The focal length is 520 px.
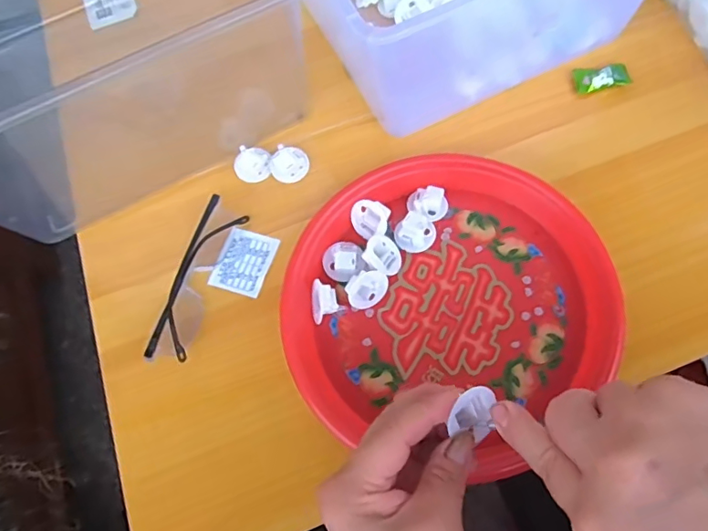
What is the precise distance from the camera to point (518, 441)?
9.52 inches

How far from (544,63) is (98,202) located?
1.323ft

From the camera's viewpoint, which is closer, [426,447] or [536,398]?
[426,447]

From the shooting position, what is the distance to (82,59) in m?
0.52

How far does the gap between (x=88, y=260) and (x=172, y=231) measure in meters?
0.07

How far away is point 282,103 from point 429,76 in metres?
0.13

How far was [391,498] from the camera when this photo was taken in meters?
0.24

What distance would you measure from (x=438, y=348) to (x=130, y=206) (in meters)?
0.29

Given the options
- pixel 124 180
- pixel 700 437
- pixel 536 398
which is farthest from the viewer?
pixel 124 180

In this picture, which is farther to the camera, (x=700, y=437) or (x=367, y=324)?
(x=367, y=324)

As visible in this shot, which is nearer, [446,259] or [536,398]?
[536,398]

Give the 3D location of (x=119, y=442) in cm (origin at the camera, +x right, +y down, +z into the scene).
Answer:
(-16.5, 12.5, 38.1)

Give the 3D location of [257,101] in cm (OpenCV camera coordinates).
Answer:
(-8.4, -14.4, 46.4)

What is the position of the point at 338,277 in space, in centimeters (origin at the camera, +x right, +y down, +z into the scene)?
(-1.2, 1.0, 39.9)

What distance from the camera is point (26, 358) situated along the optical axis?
2.463 ft

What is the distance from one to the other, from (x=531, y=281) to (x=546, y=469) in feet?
0.62

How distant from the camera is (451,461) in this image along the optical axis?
25.6cm

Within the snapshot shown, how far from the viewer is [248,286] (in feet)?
1.36

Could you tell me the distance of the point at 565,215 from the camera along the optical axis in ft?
1.25

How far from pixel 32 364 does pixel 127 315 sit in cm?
46.0

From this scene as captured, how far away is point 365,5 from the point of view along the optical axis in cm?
50.3

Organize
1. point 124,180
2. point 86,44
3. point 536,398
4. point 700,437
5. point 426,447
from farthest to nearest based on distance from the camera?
1. point 86,44
2. point 124,180
3. point 536,398
4. point 426,447
5. point 700,437

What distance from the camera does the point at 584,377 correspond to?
13.50 inches
